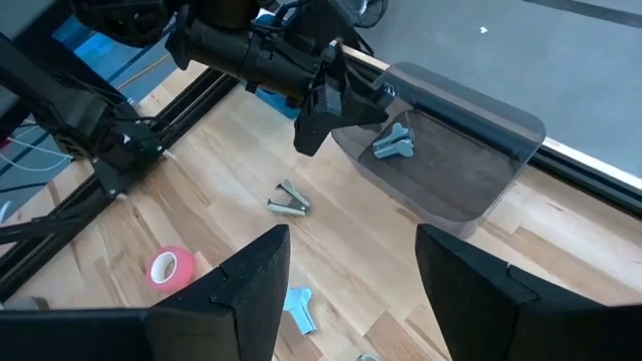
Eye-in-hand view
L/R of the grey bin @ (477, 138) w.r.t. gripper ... right
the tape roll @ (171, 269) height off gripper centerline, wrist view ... down 22.3 centimeters
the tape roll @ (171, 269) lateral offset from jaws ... left 23.4 centimeters
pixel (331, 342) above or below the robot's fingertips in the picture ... below
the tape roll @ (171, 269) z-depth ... 46.3 centimeters
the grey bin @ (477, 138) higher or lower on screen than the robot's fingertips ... higher
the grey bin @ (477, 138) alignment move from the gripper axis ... right 17.9 centimeters / down 3.8 centimeters
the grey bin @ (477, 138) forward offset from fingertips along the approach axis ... 31.0 centimeters
